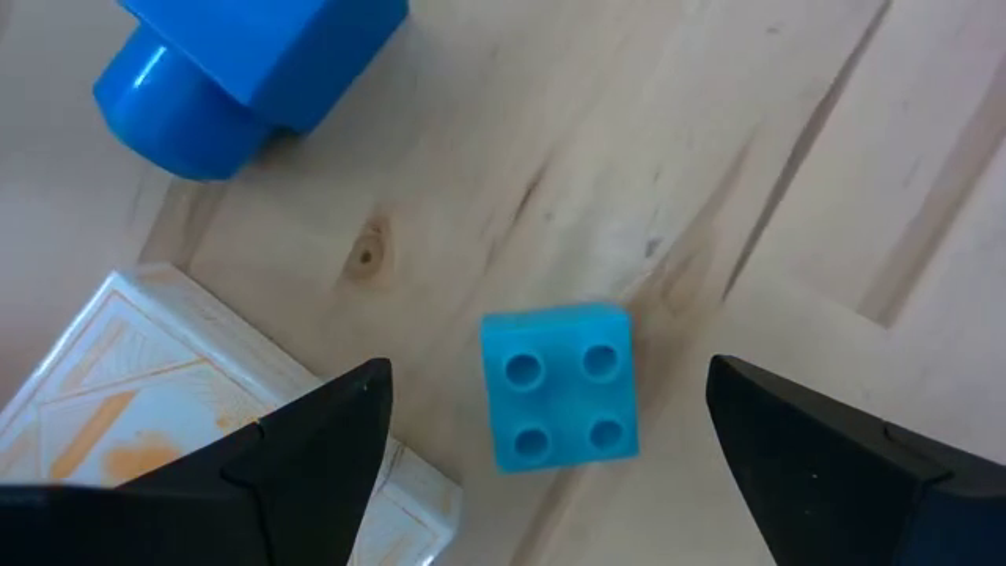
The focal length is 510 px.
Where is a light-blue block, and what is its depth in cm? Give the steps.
Location: (558, 387)
Opposite edges: (487, 394), (636, 379)
Apparent span = √((636 - 487)² + (394 - 379)²) = 150 px
Physical span ≈ 3.2 cm
Distance from the camera = focal length · physical span / apparent span = 510 · 3.2 / 150 = 10.9 cm
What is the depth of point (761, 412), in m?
0.087
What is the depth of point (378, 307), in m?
0.123
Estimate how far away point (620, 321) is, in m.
0.107
